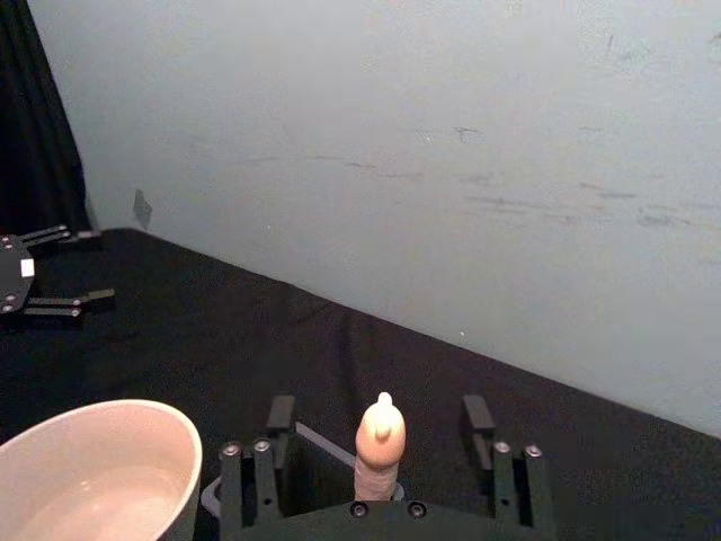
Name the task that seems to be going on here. Robot gripper picking up a small object
how about the surface at (x=530, y=221), is it farther than 20 cm from the camera Yes.
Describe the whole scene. A black cloth covers the work surface in front of a scuffed grey wall, with a dark curtain at the upper left. An open black gripper at the bottom has a rounded peach-coloured object between its fingers, and a pale bowl sits at the lower left. Another black gripper reaches in from the left edge.
In the actual world, the surface at (x=358, y=520) is how far from the spot at (x=380, y=445)? About 6.0 cm.
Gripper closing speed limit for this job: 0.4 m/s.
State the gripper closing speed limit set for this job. 0.4 m/s
From the camera, how far is the spot at (x=380, y=445)? About 15.4 cm.
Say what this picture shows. A black robot gripper is open around a small peach-coloured object on a black cloth, with a pale bowl nearby and a grey wall behind.
